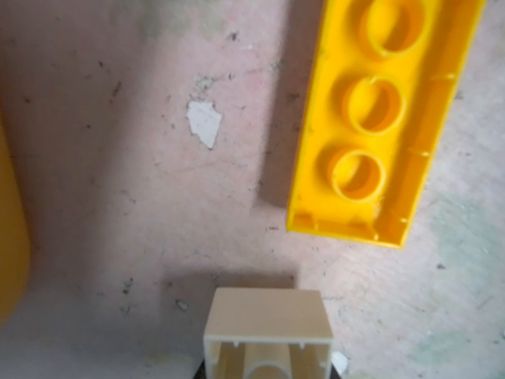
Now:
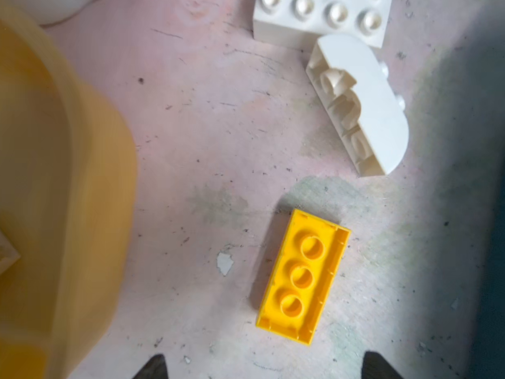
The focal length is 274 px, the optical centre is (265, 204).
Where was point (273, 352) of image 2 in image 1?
[326, 271]
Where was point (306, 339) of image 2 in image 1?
[393, 237]
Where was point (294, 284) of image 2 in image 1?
[358, 127]
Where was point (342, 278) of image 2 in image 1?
[458, 102]
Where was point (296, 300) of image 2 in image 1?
[365, 160]
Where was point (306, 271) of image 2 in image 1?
[383, 88]
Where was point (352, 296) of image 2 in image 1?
[478, 139]
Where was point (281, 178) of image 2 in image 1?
out of view
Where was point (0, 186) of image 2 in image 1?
out of view
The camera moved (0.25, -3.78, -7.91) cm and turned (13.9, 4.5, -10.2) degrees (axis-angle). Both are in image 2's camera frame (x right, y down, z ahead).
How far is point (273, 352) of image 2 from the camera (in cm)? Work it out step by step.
Same point in image 1: (326, 271)
Lens distortion: small, but non-square pixels can throw off triangulation
Estimated depth ≈ 16.3 cm
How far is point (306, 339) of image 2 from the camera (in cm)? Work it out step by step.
Same point in image 1: (393, 237)
Lens distortion: small, but non-square pixels can throw off triangulation
Estimated depth ≈ 14.9 cm
